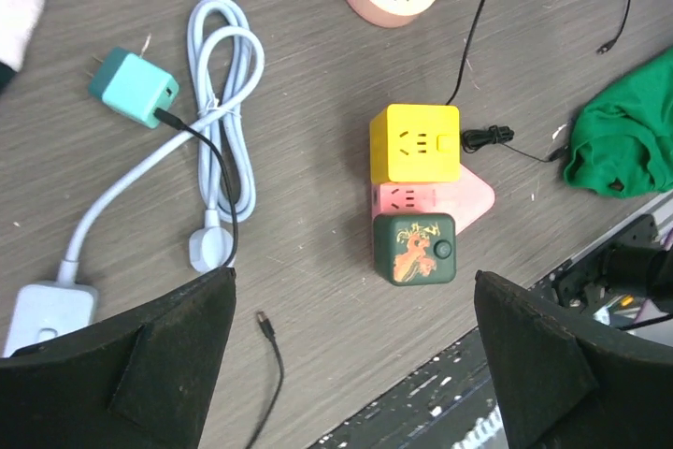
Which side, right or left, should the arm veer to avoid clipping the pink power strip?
left
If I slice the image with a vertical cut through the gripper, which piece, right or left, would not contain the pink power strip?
left
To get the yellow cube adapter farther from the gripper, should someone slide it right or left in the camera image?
right
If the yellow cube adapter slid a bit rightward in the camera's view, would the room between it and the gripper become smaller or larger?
larger
